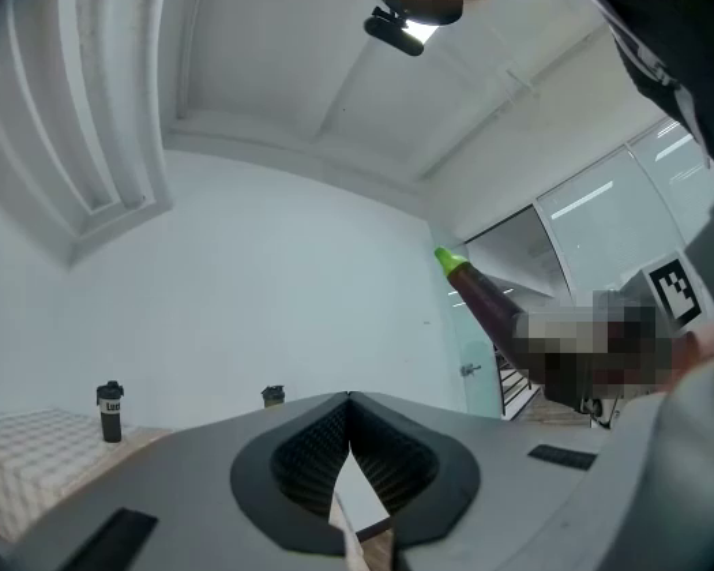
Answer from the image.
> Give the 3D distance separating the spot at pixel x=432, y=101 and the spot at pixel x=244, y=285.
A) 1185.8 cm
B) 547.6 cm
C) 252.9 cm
C
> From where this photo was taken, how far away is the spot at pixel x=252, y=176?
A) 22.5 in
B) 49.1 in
B
